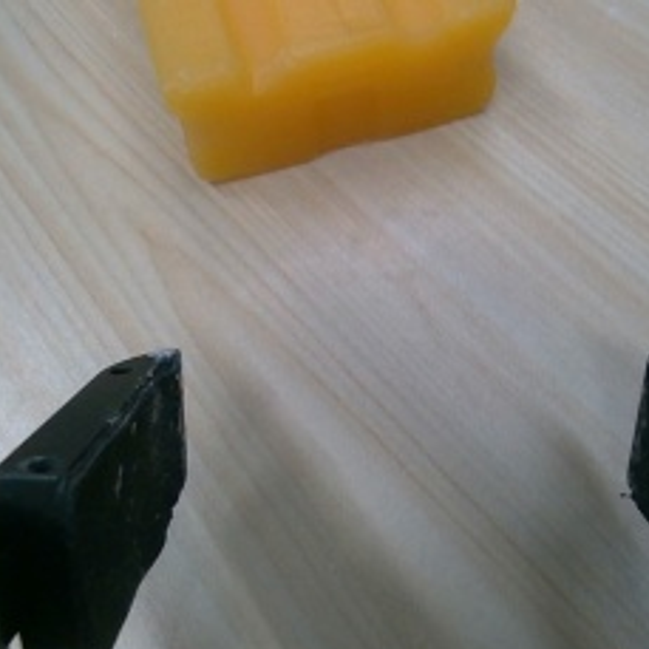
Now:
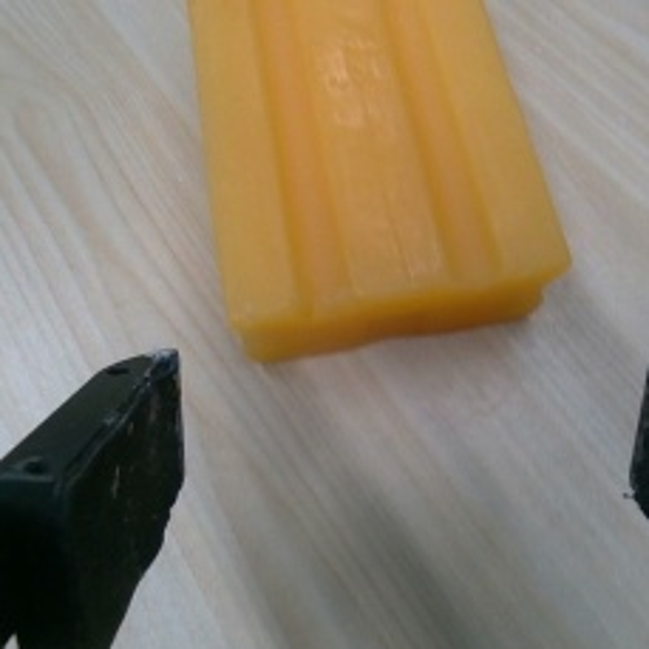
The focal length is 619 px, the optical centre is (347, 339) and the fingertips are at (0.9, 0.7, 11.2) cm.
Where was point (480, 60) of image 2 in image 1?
out of view
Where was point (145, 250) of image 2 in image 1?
[86, 104]
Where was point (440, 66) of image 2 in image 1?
out of view
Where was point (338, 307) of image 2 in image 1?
[278, 73]
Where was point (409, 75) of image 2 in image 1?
out of view
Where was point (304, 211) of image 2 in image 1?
out of view
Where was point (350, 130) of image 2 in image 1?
out of view
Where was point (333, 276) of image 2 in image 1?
[267, 31]
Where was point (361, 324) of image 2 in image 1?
[307, 106]
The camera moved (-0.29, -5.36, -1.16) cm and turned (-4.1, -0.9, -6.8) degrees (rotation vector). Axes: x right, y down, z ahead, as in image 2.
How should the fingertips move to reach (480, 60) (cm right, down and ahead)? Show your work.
In image 1: out of view, so can't triangulate
Estimated depth: about 14.1 cm
Right of the camera = (x - centre x) * depth / focal length = (480 - 347) * 14.1 / 619 = 3.0 cm
Down from the camera = (y - centre y) * depth / focal length = (60 - 339) * 14.1 / 619 = -6.4 cm
Offset = (right, down, depth) - fingertips = (3.0, -6.4, 14.1) - (0.9, 0.7, 11.2) = (2.1, -7.1, 2.9) cm
Between the fingers? no
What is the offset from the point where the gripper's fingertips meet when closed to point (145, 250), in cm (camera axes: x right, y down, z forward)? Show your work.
In image 1: (86, 104)
Lens distortion: small
Without the rotation = (86, 104) rotated by (4.1, 0.9, 6.8) degrees = (122, 24)
Parallax in y = 24 - 250 = -226 px
Pixels from centre = 24 - 339 = -315 px
Depth = (focal length * move down - pixels from centre * move ahead) / parallax = (619 * (-5.36) - (-315) * (-1.16)) / (-226) = (-3317.84 - 365.4) / (-226) = -3683.24 / (-226) = 16.3 cm
Right of the camera = (x - centre x) * depth / focal length = (145 - 347) * 16.3 / 619 = -5.3 cm
Down from the camera = (y - centre y) * depth / focal length = (250 - 339) * 16.3 / 619 = -2.3 cm
Offset = (right, down, depth) - fingertips = (-5.3, -2.3, 16.3) - (0.9, 0.7, 11.2) = (-6.2, -3.0, 5.1) cm
Between the fingers? no
